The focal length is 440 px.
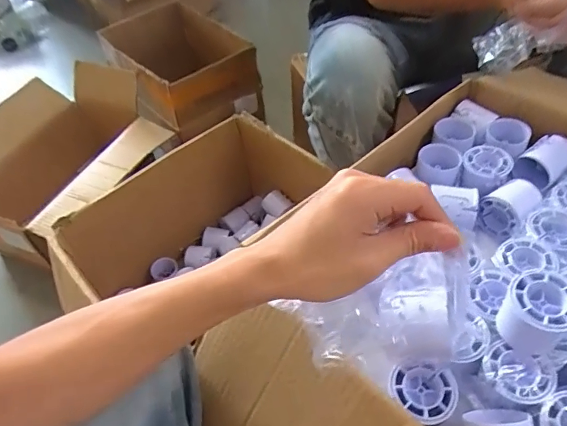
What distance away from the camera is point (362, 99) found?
1.995 ft

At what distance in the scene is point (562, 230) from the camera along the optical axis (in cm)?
46.0

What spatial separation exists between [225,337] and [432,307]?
0.219 meters

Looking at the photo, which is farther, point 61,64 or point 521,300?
point 61,64

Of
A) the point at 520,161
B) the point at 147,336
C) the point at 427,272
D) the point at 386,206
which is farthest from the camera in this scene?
the point at 520,161

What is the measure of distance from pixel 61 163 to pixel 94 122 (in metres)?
0.207

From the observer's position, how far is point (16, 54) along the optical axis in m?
1.864

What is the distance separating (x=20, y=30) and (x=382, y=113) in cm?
183.6

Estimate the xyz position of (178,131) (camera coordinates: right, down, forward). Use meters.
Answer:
(-0.250, -0.194, 1.061)

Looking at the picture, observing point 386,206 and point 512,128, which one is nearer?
point 386,206

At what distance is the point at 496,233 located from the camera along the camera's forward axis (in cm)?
50.3

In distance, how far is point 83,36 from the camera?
5.611 ft

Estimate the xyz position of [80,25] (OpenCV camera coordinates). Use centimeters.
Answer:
(-79.4, -73.5, 175.0)

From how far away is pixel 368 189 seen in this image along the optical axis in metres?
0.249

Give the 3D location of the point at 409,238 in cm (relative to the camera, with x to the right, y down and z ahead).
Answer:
(7.7, 1.5, 26.8)

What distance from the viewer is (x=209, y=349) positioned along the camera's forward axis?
471mm

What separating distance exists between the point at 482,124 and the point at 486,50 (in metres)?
0.095

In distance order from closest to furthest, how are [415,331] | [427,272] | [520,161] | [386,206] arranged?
[386,206]
[415,331]
[427,272]
[520,161]

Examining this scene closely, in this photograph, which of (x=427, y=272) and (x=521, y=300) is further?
(x=427, y=272)

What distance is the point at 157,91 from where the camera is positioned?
0.996m

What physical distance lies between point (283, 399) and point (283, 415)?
0.014m

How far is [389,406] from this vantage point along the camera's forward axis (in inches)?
13.59

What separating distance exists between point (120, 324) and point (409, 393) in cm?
24.5
